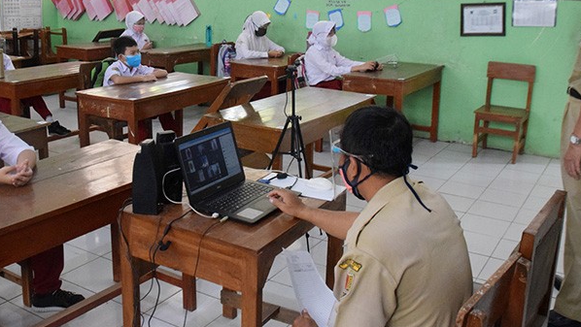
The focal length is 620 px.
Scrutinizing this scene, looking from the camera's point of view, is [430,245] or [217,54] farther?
[217,54]

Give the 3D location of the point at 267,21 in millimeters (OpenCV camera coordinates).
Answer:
(-229, -1421, 6196)

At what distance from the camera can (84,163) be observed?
2574 mm

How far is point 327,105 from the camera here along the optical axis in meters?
3.94

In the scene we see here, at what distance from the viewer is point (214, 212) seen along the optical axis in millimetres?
1914

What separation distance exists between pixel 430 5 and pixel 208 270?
4453 millimetres

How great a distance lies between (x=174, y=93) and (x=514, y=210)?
243 centimetres

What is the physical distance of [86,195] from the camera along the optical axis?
86.3 inches

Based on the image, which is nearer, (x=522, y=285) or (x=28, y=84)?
(x=522, y=285)

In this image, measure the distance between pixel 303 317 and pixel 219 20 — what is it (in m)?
5.72

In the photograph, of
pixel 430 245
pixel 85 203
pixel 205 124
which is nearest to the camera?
pixel 430 245

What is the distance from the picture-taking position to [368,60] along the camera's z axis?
608 centimetres

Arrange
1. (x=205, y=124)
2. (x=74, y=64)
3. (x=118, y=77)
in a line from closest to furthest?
(x=205, y=124), (x=118, y=77), (x=74, y=64)

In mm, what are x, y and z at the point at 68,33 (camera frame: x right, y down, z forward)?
(-3011, -1765, 8224)

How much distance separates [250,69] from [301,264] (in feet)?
14.0

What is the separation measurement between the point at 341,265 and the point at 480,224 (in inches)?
106

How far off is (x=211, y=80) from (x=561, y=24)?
9.42 ft

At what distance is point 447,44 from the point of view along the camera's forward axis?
18.7ft

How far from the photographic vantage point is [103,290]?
2737mm

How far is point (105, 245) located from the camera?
347 centimetres

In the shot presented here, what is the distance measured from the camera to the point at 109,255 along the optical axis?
335cm

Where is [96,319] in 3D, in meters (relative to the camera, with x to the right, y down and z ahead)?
(-0.85, 0.68, 2.70)

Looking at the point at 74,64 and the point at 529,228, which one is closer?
the point at 529,228
